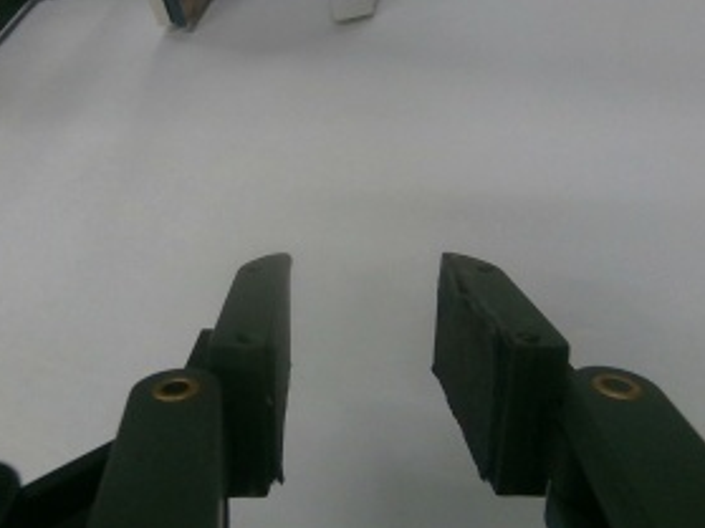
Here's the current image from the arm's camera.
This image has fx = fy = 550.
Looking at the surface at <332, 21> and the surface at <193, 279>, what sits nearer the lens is the surface at <193, 279>.
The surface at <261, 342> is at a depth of 7.4 cm.
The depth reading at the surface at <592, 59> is 19.5 cm.
